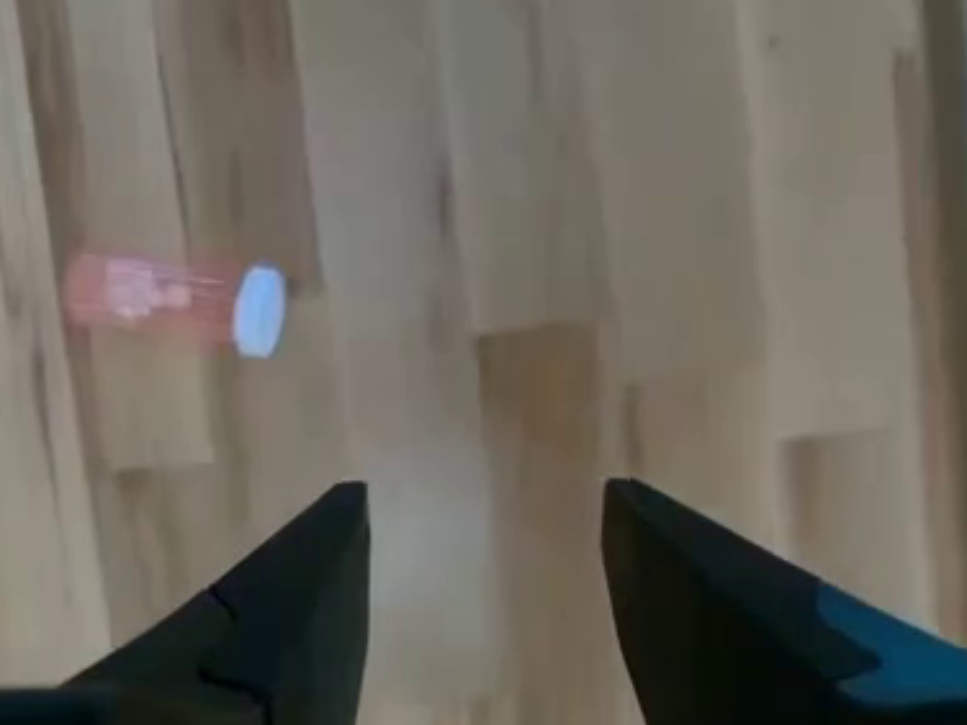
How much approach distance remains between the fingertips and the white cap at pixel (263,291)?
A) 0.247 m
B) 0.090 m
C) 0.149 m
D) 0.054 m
C
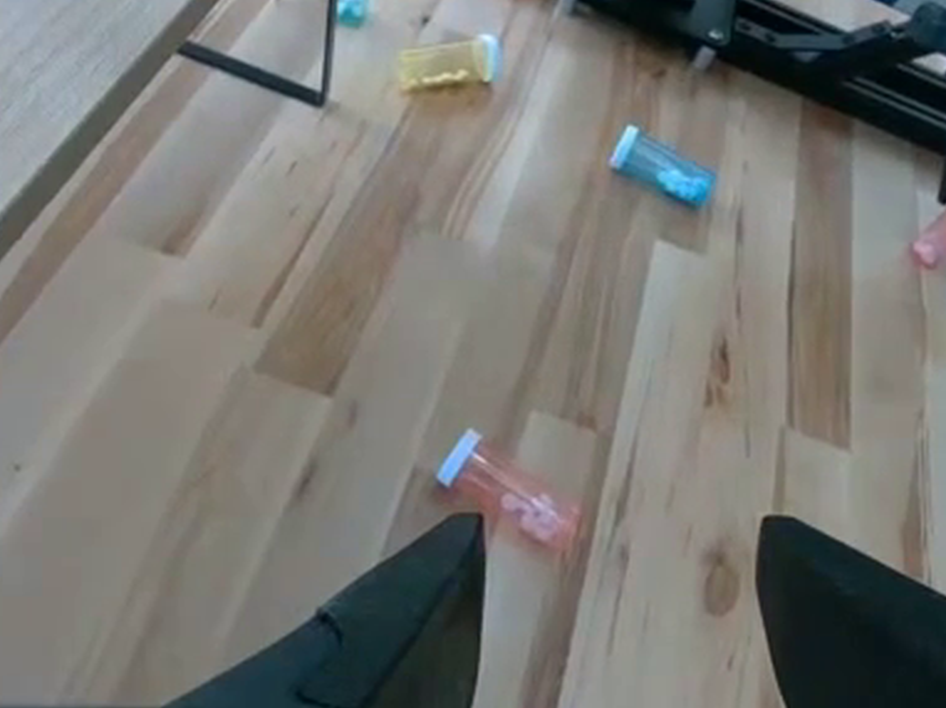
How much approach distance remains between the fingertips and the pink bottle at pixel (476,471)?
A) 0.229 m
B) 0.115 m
A
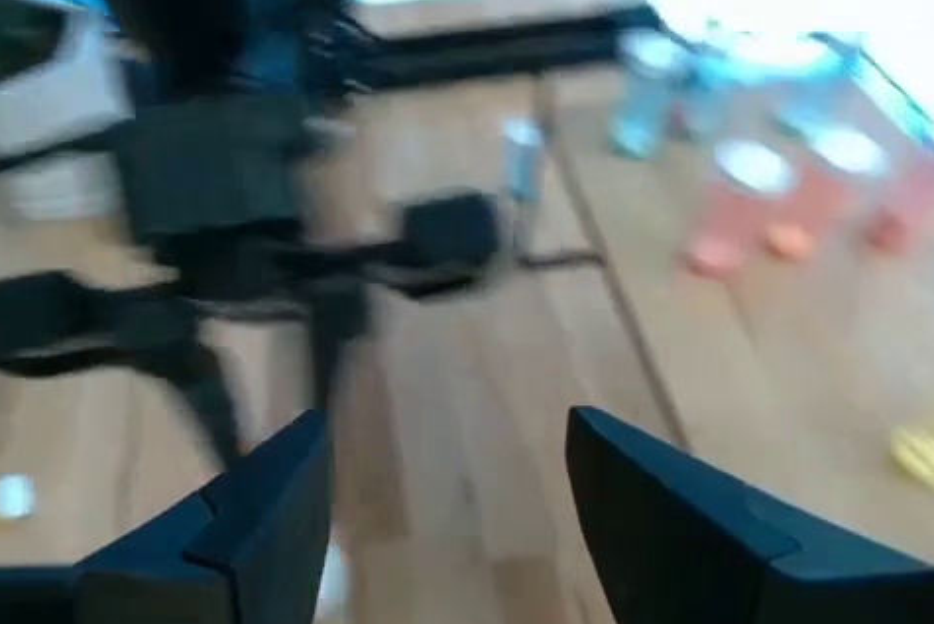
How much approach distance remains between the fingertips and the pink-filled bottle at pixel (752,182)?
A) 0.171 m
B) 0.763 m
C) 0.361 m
A
